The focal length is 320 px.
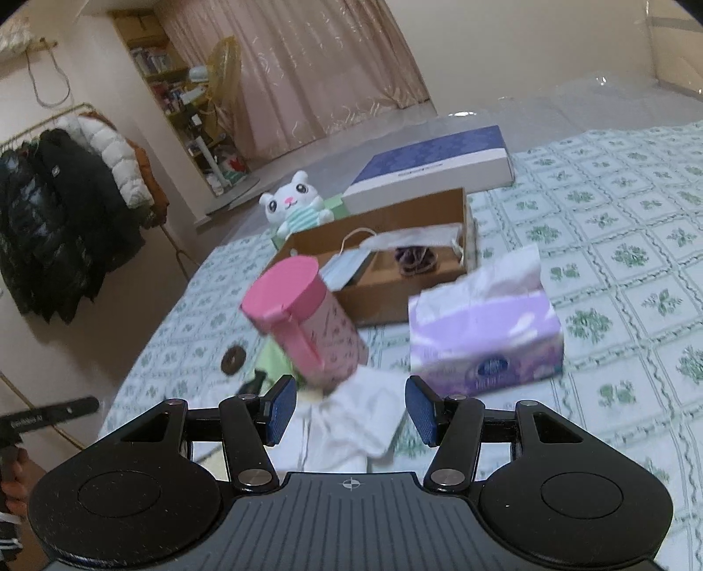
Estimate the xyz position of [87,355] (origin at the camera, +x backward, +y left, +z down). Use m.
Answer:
(-1.120, 1.178, 0.232)

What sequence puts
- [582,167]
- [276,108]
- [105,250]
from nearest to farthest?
[582,167] < [105,250] < [276,108]

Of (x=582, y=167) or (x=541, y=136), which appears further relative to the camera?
(x=541, y=136)

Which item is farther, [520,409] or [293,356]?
[293,356]

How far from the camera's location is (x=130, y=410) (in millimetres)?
528

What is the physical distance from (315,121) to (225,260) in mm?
1580

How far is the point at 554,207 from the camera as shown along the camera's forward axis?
0.430m

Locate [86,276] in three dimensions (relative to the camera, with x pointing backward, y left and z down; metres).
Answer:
(-0.821, 0.861, -0.092)

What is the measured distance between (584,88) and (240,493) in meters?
1.480

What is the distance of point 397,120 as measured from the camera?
152.9 cm

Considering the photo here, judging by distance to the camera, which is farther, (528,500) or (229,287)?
(229,287)

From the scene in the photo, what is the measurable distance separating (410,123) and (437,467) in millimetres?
1598

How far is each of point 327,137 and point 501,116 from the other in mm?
1381

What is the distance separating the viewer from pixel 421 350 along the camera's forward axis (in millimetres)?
276

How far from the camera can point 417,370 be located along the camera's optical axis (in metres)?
0.273

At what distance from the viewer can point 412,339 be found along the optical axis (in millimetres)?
290

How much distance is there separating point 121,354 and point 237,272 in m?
1.026

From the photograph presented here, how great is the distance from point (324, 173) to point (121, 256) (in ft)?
2.701

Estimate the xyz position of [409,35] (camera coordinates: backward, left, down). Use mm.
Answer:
(-1001, -244, -1101)

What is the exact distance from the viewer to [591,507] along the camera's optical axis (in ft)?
0.128

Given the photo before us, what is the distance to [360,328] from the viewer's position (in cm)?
44.0

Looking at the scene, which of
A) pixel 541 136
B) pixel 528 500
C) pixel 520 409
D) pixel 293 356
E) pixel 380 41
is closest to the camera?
pixel 528 500

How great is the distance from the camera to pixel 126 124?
1322mm
